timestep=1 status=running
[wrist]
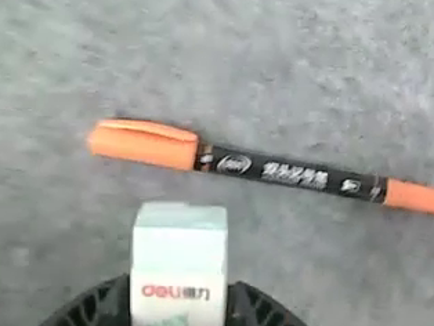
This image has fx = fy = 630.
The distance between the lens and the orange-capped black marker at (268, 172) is 23.8cm.
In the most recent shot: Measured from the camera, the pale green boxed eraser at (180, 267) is 12.4cm away.
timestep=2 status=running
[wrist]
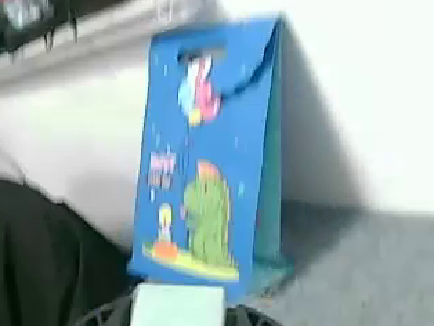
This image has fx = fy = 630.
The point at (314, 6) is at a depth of 55.7cm.
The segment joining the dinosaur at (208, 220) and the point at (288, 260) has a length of 9.0cm.
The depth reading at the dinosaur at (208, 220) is 62.1cm.
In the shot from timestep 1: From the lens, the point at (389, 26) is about 25.4cm away.
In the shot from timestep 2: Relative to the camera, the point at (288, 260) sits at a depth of 58.7cm.
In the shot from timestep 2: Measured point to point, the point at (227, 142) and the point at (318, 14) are 14.3cm apart.
